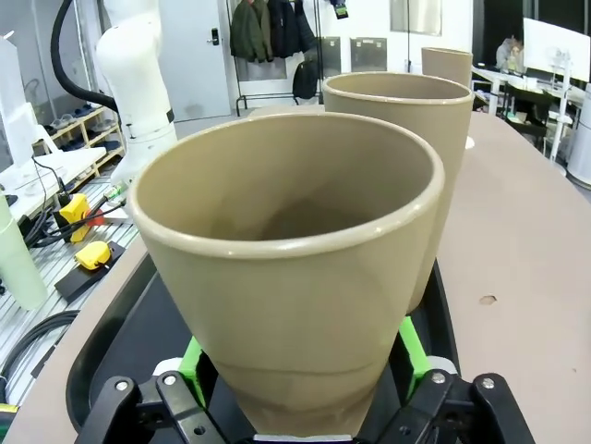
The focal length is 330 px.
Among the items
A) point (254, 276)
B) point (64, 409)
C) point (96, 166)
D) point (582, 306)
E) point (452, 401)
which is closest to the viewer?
point (254, 276)

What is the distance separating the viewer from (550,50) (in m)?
1.816

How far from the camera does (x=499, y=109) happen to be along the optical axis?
235.0cm

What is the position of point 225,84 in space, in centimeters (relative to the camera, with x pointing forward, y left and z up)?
(367.8, 85.2, 178.0)

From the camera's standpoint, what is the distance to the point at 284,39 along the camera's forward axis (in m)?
3.204

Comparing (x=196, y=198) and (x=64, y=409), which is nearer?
(x=196, y=198)

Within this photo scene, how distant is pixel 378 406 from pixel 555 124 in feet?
10.195

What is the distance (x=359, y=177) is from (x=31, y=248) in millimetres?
743

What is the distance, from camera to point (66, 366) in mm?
206

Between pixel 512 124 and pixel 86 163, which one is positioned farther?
pixel 512 124

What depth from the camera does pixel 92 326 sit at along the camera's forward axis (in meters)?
0.241

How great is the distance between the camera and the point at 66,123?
228.1 centimetres

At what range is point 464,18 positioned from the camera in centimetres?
288.9

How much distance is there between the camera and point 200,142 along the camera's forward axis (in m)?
0.101

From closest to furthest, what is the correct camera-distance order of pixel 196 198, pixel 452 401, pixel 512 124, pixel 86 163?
pixel 452 401, pixel 196 198, pixel 86 163, pixel 512 124

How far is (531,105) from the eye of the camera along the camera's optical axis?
7.427 feet

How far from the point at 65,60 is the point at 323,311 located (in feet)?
11.788

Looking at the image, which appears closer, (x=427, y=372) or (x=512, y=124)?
(x=427, y=372)

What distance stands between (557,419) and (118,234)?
730mm

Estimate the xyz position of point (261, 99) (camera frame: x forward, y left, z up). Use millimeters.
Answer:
(3934, 438, 1670)

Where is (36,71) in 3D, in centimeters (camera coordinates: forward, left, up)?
(205.0, 230.9, 143.0)

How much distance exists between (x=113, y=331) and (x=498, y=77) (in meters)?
2.987

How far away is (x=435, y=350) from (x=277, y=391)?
151mm
